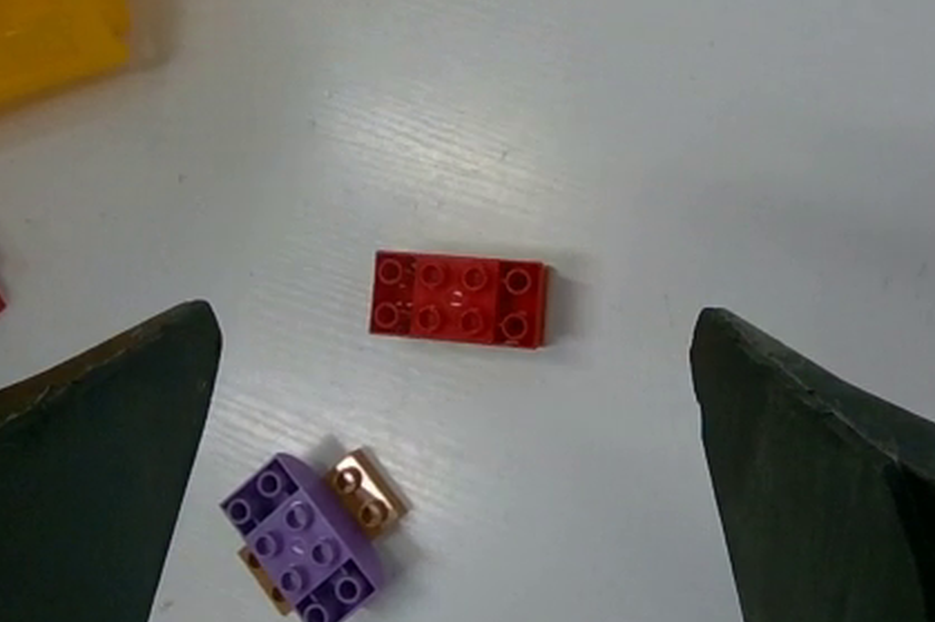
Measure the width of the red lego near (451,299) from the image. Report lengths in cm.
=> I'd say 3.0 centimetres.
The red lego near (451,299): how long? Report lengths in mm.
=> 65 millimetres or so.
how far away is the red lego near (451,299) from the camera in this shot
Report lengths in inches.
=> The red lego near (451,299) sits about 12.7 inches away.
